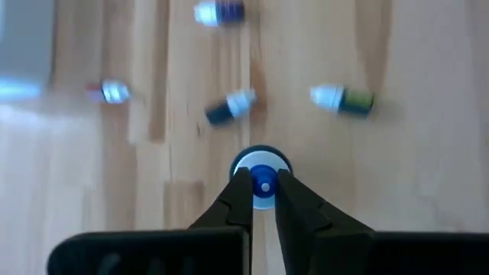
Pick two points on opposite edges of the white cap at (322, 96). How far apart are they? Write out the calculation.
True size ≈ 2.5 cm
Edge pixels: (310, 95), (341, 98)
Size in pixels = √((341 − 310)² + (98 − 95)²) = 31 px
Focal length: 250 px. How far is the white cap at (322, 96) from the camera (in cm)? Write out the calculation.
Distance = focal length × true size ÷ size in pixels = 250 × 2.5 ÷ 31 = 20.2 cm
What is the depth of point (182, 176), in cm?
24.1
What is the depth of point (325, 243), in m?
0.055
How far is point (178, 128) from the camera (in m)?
0.247
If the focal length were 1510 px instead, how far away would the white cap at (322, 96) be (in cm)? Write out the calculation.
Distance = focal length × true size ÷ size in pixels = 1510 × 2.5 ÷ 31 = 121.8 cm
